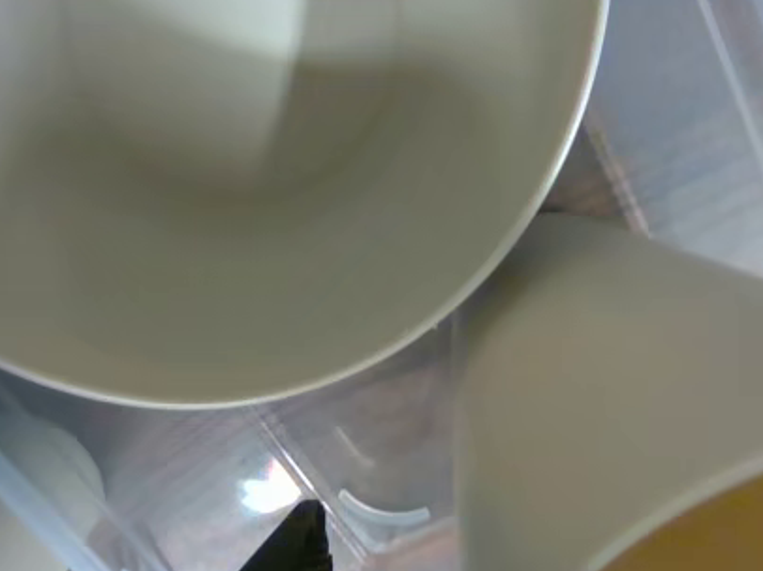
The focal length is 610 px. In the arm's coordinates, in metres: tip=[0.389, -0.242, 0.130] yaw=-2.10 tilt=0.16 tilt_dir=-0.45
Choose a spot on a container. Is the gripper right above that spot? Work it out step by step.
Container: pixel (705, 123)
Where the gripper would land: (413, 296)
Offset right in the image ≈ 0.099 m
Offset up in the image ≈ 0.063 m
Image right, in the arm's axes = (cos(yaw), sin(yaw)) = (cos(-2.10), sin(-2.10)) = (-0.505, -0.863)
Image up, in the arm's axes = (-sin(yaw), cos(yaw)) = (0.863, -0.505)
Move = offset right * image right + offset up * image up = 0.099 * (-0.505, -0.863) + 0.063 * (0.863, -0.505) = (0.004, -0.117) m
Goal = tip + move = (0.389, -0.242) + (0.004, -0.117) = (0.393, -0.359) m
Distance to move = sqrt(0.004^2 + (-0.117)^2) = 0.117 m
Lined up (within 0.02 m)? 0.117 >= 0.02, so no
